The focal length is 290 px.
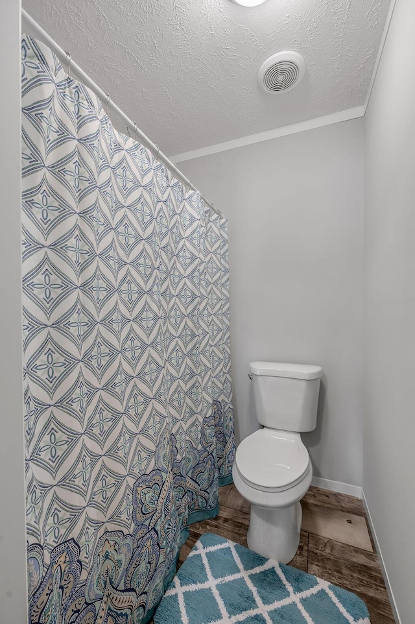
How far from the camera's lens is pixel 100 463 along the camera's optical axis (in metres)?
0.93

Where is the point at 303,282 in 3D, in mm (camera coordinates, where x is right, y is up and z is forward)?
(645, 198, 1929)

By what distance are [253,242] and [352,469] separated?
1.64 m

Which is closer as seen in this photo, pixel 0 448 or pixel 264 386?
pixel 0 448

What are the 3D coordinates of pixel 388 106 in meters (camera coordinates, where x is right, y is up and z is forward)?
(0.76, 0.86, 1.21)

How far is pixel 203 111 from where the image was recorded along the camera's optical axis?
70.5 inches

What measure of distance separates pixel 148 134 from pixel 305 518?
264cm

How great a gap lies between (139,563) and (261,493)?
548 millimetres

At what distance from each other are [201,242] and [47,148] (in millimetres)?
1000

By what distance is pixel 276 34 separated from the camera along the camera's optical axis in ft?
4.22

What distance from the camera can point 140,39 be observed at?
1307 millimetres

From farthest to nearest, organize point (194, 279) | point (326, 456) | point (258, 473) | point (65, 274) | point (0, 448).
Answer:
point (326, 456) → point (194, 279) → point (258, 473) → point (65, 274) → point (0, 448)

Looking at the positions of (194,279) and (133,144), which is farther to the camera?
(194,279)

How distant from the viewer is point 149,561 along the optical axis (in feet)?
3.64

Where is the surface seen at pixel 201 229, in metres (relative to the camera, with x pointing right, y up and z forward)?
(-0.03, 0.48, 1.70)

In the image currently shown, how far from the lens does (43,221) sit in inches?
30.6

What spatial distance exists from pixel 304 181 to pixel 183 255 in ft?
3.40

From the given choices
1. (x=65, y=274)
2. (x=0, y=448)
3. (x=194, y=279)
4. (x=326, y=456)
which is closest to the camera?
(x=0, y=448)

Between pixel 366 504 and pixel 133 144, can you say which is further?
pixel 366 504

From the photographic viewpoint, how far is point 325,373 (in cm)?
187

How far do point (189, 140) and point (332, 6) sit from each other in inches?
44.2

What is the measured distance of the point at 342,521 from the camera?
5.32ft

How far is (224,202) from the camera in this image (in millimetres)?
2156
